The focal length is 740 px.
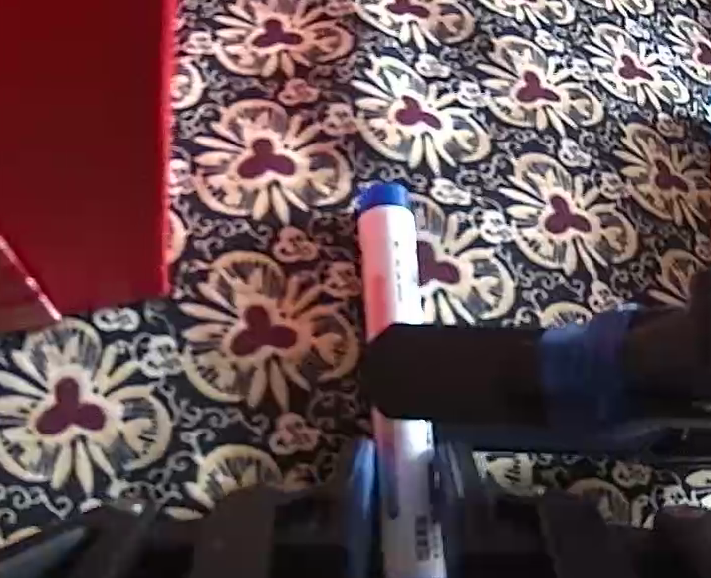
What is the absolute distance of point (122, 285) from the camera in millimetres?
164

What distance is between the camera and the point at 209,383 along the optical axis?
169 mm

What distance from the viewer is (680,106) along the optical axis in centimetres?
24.8

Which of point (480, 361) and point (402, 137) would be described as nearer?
point (480, 361)

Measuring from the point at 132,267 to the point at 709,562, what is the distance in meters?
0.128

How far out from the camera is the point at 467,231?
0.665 feet

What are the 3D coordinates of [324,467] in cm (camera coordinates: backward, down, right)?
(-16.5, 4.1, -0.7)

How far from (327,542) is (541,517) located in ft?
0.094

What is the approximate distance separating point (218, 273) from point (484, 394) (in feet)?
0.290

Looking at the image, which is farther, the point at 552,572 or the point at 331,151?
the point at 331,151

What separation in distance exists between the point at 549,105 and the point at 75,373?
6.56 inches

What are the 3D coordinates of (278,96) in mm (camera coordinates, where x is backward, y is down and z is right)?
(-211, -56, -23)

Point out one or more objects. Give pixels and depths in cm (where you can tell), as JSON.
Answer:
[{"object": "blue-capped marker", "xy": [391, 266]}, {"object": "red box", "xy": [2, 31], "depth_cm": 9.0}]

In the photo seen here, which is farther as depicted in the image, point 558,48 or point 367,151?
point 558,48

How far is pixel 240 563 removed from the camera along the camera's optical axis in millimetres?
80

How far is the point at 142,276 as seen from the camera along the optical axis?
0.164 m

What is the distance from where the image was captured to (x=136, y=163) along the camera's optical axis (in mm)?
128

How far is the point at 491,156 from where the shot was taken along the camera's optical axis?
218 mm
